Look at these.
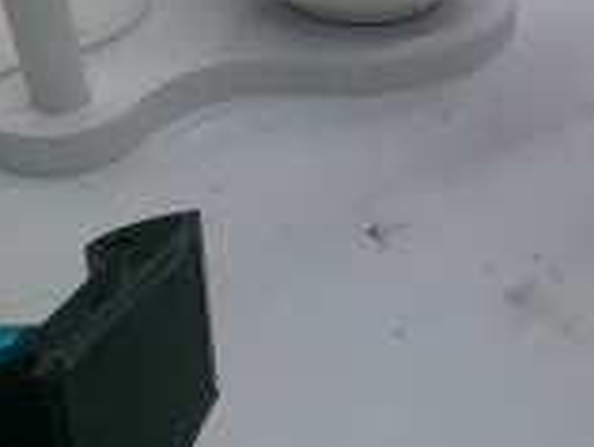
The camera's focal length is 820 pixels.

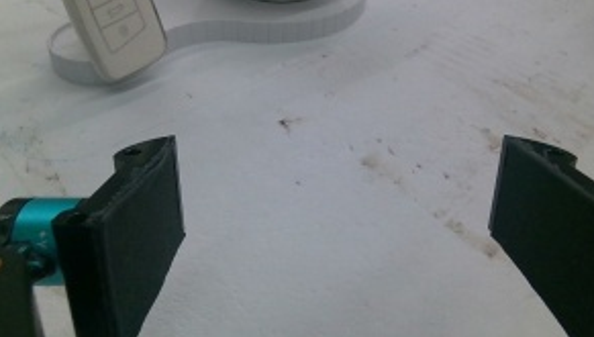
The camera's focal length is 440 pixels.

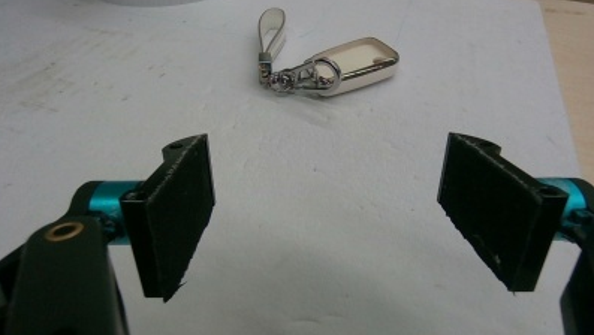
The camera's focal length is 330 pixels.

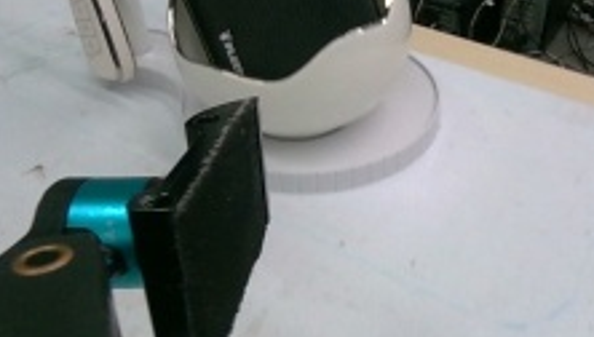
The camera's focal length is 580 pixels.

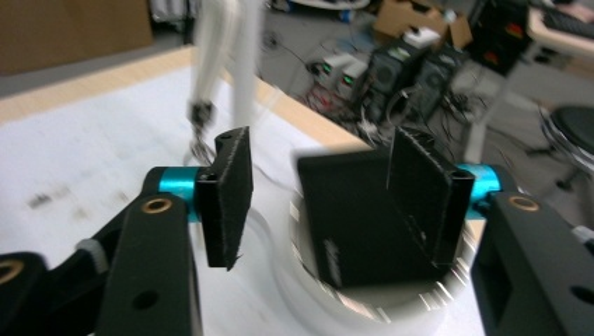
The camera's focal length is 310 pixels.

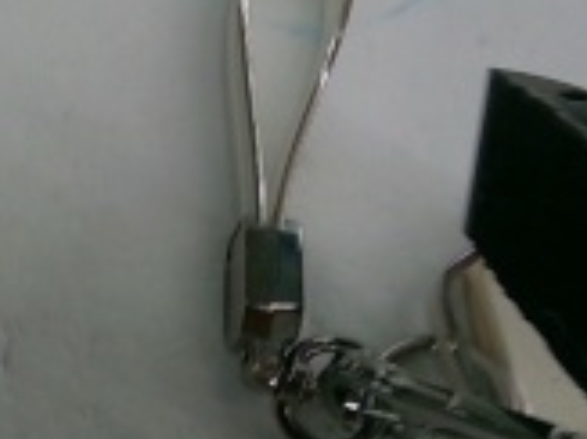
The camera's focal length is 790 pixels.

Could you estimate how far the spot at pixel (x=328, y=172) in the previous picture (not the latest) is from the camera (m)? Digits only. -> 0.206
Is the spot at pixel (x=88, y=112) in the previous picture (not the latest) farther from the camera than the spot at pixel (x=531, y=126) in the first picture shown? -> Yes
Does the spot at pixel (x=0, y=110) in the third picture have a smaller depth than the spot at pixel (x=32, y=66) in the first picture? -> Yes
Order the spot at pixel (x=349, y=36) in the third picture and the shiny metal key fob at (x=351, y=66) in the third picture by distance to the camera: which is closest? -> shiny metal key fob at (x=351, y=66) in the third picture
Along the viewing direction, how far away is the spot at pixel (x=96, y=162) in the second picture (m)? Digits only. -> 0.213
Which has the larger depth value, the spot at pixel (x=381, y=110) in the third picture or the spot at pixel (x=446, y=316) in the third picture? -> spot at pixel (x=381, y=110) in the third picture
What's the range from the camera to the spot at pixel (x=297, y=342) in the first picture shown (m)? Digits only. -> 0.230
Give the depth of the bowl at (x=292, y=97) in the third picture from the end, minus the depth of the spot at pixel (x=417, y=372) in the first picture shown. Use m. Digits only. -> 0.082
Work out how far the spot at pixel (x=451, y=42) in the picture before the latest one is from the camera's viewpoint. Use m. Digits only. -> 2.109
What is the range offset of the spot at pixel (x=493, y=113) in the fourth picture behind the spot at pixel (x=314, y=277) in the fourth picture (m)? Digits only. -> 0.093
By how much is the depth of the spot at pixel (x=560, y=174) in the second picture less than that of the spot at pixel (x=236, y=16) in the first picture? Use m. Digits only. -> 0.272
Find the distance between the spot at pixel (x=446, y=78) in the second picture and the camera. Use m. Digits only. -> 0.287
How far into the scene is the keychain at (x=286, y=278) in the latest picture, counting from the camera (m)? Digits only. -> 0.111
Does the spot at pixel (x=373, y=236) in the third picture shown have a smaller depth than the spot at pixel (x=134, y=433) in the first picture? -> No
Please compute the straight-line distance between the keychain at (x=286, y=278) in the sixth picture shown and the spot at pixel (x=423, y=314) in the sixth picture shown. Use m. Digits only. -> 0.030
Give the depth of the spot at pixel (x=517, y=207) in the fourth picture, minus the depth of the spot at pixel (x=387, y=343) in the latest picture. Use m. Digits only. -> 0.181
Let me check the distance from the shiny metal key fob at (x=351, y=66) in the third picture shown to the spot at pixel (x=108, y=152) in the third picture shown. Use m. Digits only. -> 0.159
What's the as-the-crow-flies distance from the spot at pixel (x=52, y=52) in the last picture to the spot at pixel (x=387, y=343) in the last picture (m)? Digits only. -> 0.076
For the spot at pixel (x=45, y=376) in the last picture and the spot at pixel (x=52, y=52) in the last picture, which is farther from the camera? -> spot at pixel (x=52, y=52) in the last picture
